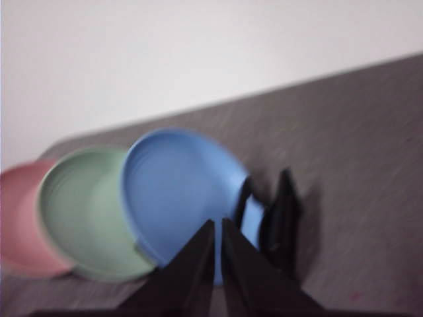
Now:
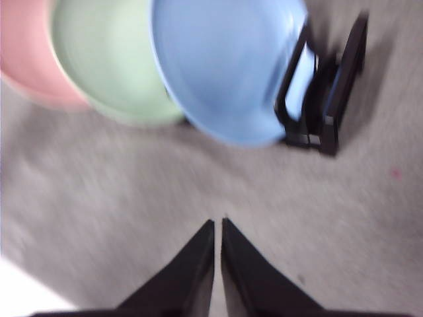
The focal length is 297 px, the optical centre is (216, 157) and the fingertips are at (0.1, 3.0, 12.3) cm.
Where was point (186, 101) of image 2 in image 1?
[154, 246]
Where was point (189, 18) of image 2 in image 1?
[158, 183]
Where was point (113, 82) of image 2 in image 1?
[94, 244]
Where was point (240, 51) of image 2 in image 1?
[198, 205]
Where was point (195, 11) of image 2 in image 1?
[163, 177]
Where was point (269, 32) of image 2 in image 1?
[221, 189]
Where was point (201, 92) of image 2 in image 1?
[168, 238]
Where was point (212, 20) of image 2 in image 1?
[175, 183]
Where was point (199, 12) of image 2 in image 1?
[165, 178]
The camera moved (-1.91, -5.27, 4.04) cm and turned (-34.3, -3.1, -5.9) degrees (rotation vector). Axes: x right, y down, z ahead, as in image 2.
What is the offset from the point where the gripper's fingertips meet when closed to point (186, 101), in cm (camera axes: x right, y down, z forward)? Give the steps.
Match in image 1: (154, 246)
Lens distortion: small
Corrected for the turn = (154, 246) rotated by (34.3, 3.1, 5.9) degrees = (171, 57)
Parallax in y = 57 - 101 = -44 px
Pixels from centre = 57 - 157 = -100 px
Depth = (focal length * move down - pixels from centre * move ahead) / parallax = (297 * (-5.27) - (-100) * 4.04) / (-44) = (-1565.19 - (-404)) / (-44) = -1161.19 / (-44) = 26.4 cm
Right of the camera = (x - centre x) * depth / focal length = (186 - 216) * 26.4 / 297 = -2.7 cm
Down from the camera = (y - centre y) * depth / focal length = (101 - 157) * 26.4 / 297 = -5.0 cm
From the fingertips = (right, down, depth) - fingertips = (-2.7, -5.0, 26.4) - (0.1, 3.0, 12.3) = (-2.8, -8.0, 14.1) cm
Between the fingers? no
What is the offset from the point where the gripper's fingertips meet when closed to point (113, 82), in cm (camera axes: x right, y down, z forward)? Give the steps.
Match in image 1: (94, 244)
Lens distortion: small
Corrected for the turn = (94, 244) rotated by (34.3, 3.1, 5.9) degrees = (112, 48)
Parallax in y = 48 - 82 = -34 px
Pixels from centre = 48 - 157 = -109 px
Depth = (focal length * move down - pixels from centre * move ahead) / parallax = (297 * (-5.27) - (-109) * 4.04) / (-34) = (-1565.19 - (-440.36)) / (-34) = -1124.83 / (-34) = 33.1 cm
Right of the camera = (x - centre x) * depth / focal length = (113 - 216) * 33.1 / 297 = -11.5 cm
Down from the camera = (y - centre y) * depth / focal length = (82 - 157) * 33.1 / 297 = -8.4 cm
From the fingertips = (right, down, depth) - fingertips = (-11.5, -8.4, 33.1) - (0.1, 3.0, 12.3) = (-11.6, -11.4, 20.8) cm
Between the fingers? no
